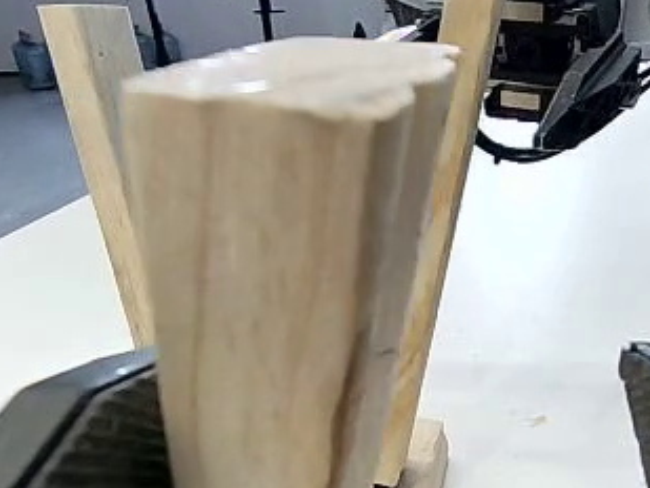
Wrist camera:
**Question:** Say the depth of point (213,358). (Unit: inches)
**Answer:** 2.8 inches

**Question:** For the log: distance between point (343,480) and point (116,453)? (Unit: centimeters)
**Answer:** 2.4 centimeters

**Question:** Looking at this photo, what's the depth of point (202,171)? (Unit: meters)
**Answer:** 0.065 meters

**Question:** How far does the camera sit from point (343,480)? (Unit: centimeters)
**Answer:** 7.3 centimeters

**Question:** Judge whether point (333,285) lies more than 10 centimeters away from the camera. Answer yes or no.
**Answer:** no

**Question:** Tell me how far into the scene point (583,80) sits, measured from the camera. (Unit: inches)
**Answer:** 11.5 inches

